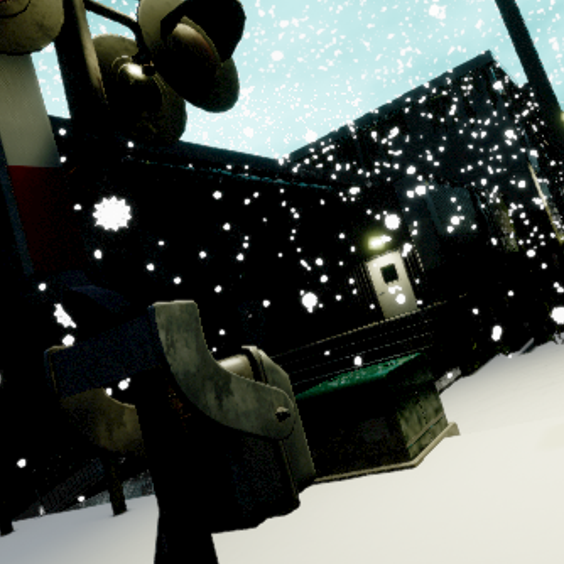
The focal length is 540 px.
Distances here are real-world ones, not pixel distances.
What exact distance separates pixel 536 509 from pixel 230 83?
3673mm

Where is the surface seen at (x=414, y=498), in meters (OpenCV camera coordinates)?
(1.25, 1.94, 5.11)

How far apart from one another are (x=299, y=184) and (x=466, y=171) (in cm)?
1430

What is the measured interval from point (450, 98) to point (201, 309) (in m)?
24.0

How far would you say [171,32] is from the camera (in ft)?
9.43

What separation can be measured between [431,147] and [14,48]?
121ft

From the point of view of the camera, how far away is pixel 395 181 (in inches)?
808

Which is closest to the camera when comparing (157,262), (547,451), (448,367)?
(547,451)

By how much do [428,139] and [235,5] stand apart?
3572 cm

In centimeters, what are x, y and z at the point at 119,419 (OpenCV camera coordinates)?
(-75, 63, 280)

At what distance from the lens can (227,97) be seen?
3232 mm

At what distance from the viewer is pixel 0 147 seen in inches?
89.8

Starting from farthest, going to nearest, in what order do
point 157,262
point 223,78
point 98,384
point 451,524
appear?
point 157,262 > point 451,524 > point 223,78 > point 98,384

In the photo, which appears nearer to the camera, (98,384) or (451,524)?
(98,384)

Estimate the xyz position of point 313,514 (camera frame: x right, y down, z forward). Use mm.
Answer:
(363, 2282, 5787)

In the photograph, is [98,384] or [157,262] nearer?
[98,384]

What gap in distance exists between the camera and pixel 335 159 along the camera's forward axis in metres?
40.5

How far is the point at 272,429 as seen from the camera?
2.53 m

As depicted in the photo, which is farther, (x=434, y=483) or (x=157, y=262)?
(x=157, y=262)

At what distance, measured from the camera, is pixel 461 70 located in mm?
33107

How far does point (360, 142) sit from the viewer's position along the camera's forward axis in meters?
38.5

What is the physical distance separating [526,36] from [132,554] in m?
7.08

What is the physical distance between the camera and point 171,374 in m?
2.19
